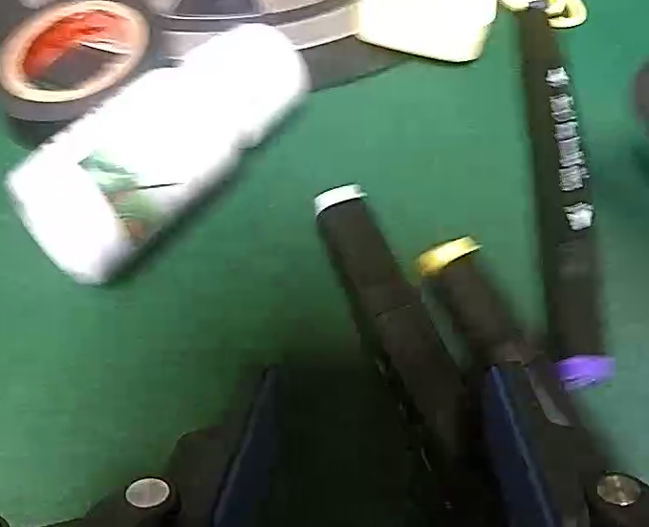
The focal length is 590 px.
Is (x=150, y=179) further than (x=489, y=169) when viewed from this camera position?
No

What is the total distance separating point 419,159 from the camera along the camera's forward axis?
0.564 ft

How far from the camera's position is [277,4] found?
201 millimetres

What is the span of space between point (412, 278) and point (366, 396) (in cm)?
3.5

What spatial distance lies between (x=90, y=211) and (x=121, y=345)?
37 millimetres

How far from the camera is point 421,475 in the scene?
12.9 centimetres

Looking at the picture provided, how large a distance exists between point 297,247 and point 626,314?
94 millimetres

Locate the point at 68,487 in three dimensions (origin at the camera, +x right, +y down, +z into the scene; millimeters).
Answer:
(-60, 52, 121)

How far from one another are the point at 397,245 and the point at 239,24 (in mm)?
101

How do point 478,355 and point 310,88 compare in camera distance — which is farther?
point 310,88

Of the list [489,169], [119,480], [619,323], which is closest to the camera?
[119,480]

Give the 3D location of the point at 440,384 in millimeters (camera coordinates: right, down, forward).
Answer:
(25, 27, 126)

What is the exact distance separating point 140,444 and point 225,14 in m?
0.15

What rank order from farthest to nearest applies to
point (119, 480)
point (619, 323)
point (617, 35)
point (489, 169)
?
1. point (617, 35)
2. point (489, 169)
3. point (619, 323)
4. point (119, 480)

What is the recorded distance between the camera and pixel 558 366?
0.14 m

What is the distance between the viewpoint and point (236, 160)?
0.546 ft

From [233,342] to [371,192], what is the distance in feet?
0.19

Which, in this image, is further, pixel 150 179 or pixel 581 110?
pixel 581 110

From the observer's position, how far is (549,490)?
0.07 m

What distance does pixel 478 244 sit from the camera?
0.522ft

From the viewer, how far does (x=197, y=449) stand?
93 millimetres

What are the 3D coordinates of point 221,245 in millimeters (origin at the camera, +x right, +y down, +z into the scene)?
(-27, -4, 154)

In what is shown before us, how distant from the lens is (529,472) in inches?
3.14
